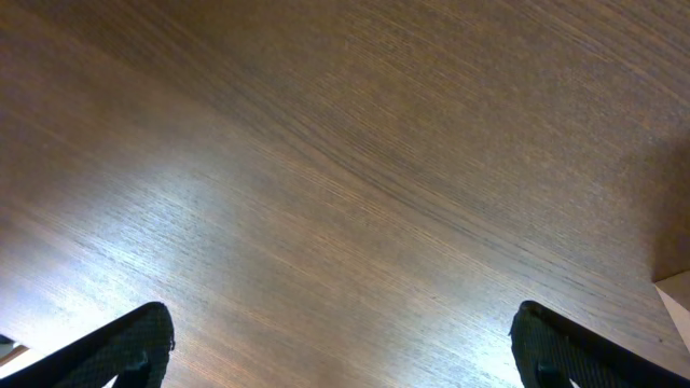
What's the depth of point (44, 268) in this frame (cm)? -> ~38.3 cm
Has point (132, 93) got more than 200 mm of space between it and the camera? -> yes
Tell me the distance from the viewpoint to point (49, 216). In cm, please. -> ~36.0 cm
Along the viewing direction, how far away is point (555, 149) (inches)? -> ~10.6 in
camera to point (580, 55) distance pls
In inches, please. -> ~9.8 in
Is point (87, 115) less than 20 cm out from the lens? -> no
